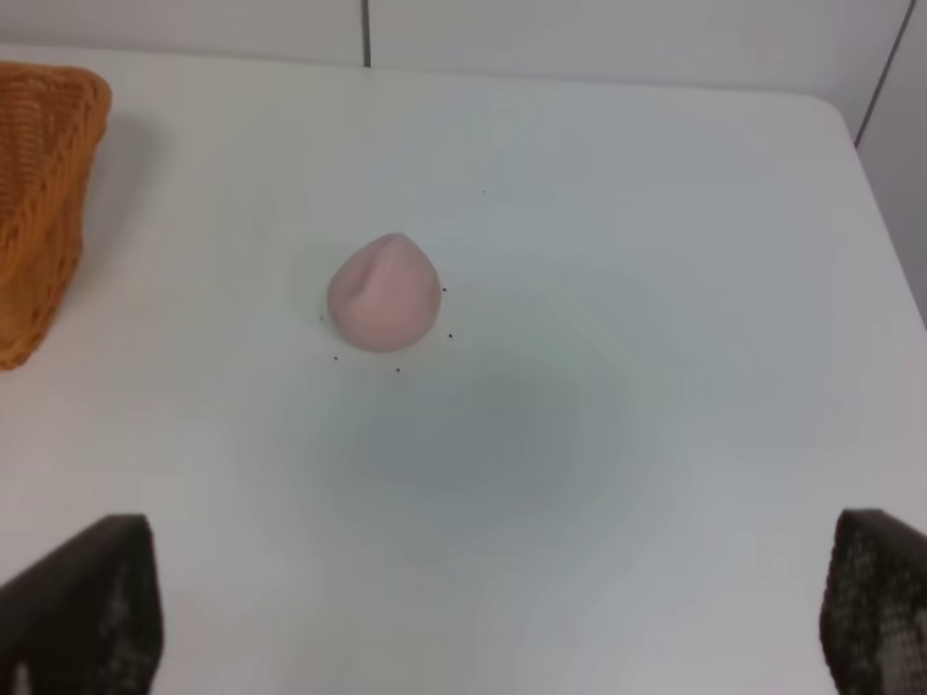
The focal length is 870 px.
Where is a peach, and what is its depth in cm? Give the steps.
Position in the image: (384, 294)
Endpoints: (344, 339), (426, 257)
Apparent span = √((426 - 344)² + (339 - 257)²) = 116 px
Real span ≈ 6.6 cm
Depth = focal length · real span / apparent span = 870 · 6.6 / 116 = 49.5 cm
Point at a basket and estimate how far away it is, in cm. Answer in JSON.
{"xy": [36, 203], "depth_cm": 45.6}
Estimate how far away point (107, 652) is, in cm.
9.8
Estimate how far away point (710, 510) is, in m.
0.42
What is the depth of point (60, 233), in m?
0.49
